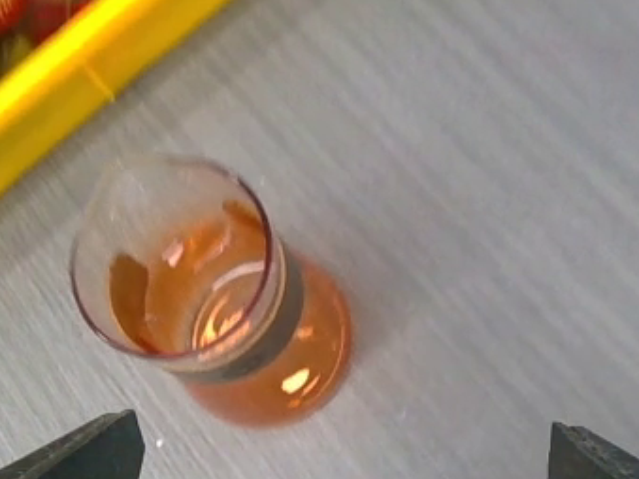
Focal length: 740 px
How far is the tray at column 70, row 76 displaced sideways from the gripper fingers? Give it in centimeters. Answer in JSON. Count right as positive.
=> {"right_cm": -14.2}
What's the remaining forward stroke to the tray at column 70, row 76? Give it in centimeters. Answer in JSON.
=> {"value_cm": 26.3}
